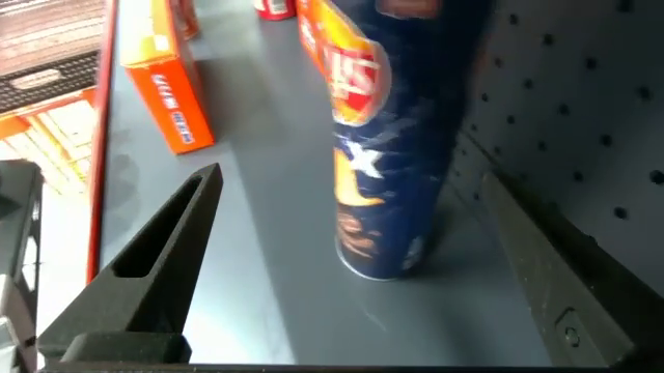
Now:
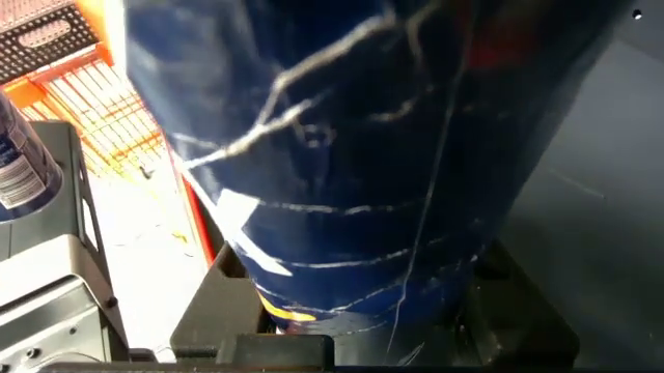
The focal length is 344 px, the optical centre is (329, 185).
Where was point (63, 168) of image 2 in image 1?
[18, 208]
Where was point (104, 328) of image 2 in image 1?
[15, 368]
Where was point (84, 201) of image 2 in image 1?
[30, 239]
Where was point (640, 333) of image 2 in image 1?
out of view
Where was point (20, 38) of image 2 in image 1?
[13, 82]
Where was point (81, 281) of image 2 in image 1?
[5, 320]
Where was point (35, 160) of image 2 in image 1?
out of view
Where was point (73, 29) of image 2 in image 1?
[62, 77]
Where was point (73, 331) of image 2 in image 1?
out of view
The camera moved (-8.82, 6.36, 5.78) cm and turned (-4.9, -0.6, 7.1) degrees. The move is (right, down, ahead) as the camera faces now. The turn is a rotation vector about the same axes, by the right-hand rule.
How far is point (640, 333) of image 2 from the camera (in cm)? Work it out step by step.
In image 1: out of view, so can't triangulate
Depth by eye ~ 14.4 cm
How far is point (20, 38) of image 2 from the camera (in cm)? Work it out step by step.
In image 1: (13, 82)
Lens distortion: small
With the camera's turn undone = (13, 82) rotated by (4.9, 0.6, -7.1) degrees = (0, 91)
Parallax in y = 91 - 38 = 53 px
Pixels from centre = 91 - 185 = -94 px
Depth = (focal length * move down - pixels from centre * move ahead) / parallax = (344 * 6.36 - (-94) * 5.78) / 53 = (2187.84 - (-543.32)) / 53 = 2731.16 / 53 = 51.5 cm
